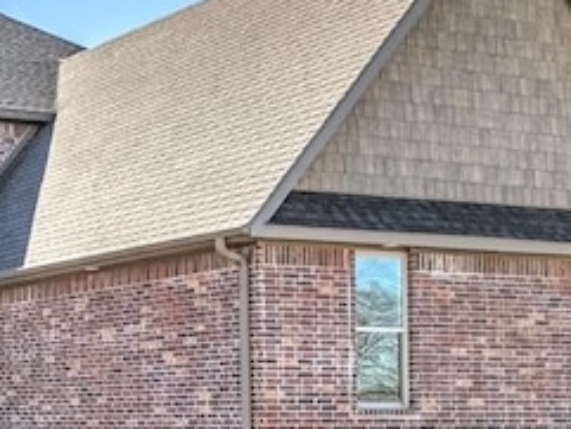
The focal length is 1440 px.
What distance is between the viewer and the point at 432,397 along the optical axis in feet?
46.4

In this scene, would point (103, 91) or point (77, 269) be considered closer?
point (77, 269)

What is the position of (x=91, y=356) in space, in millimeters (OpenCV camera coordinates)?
(-2067, 1514, 15217)

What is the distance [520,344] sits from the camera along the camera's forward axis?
1483cm

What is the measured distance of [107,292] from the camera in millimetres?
15091

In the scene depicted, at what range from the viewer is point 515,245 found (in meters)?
14.7

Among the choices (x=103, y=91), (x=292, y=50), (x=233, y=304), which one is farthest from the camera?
(x=103, y=91)

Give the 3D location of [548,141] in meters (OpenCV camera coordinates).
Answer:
(2.73, -0.76, 15.60)

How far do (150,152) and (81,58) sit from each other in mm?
5812

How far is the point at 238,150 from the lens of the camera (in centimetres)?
1458

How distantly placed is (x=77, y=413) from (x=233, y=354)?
9.43ft

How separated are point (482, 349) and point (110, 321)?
150 inches

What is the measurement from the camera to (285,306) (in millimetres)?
13346

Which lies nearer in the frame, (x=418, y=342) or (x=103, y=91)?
(x=418, y=342)

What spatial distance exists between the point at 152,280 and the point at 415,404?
286cm

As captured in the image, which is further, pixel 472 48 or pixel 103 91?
pixel 103 91

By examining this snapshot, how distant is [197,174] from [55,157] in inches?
170

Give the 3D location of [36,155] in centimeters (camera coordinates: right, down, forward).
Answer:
(-335, -81, 1926)

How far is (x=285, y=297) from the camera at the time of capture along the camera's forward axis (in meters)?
13.4

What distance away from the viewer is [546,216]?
603 inches

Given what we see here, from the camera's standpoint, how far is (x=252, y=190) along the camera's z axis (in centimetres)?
1352

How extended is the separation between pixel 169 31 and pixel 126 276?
5.51 metres

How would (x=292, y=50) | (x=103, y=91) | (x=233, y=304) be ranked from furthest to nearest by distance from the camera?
(x=103, y=91) → (x=292, y=50) → (x=233, y=304)
